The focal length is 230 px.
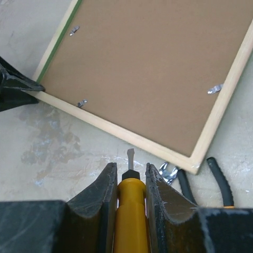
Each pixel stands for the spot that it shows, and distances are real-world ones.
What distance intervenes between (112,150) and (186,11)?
0.234 metres

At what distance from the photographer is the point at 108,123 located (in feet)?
1.117

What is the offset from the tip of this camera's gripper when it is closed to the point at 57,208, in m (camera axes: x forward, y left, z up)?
(-0.111, 0.016, 0.015)

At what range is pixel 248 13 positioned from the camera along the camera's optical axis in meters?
0.298

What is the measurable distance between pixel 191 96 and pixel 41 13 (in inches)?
15.07

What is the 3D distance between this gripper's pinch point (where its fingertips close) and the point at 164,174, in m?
0.165

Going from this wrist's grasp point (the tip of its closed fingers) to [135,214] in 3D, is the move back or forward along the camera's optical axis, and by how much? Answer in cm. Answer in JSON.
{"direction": "back", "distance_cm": 4.7}

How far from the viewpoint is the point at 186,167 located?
0.929 feet

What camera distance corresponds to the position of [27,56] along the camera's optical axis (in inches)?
18.83

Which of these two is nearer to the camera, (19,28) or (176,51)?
(176,51)

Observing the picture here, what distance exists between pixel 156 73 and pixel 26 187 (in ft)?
0.942

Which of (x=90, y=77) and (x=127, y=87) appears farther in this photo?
(x=90, y=77)

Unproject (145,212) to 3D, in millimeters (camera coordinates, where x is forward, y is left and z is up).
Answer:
(109, -9, -41)

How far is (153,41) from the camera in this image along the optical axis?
1.144ft

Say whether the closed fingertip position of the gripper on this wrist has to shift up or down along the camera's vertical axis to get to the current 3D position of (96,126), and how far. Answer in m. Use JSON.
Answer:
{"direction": "up", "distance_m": 0.029}

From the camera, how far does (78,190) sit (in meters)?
0.350

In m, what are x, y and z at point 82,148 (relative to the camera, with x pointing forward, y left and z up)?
(0.366, 0.069, -0.036)

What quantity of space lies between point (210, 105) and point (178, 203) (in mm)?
232

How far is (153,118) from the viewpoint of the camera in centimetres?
31.7

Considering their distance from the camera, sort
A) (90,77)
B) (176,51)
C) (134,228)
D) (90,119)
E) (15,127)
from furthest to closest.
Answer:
(15,127) → (90,77) → (90,119) → (176,51) → (134,228)

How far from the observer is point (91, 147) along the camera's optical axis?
360mm

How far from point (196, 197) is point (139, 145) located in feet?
0.323

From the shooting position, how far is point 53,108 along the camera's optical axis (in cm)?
41.3

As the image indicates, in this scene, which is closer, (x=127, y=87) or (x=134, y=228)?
(x=134, y=228)

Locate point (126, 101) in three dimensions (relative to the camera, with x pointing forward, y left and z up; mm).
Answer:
(342, -1, 37)

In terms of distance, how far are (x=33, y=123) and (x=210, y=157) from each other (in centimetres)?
31.3

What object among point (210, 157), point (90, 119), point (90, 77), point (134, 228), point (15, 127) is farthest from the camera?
point (15, 127)
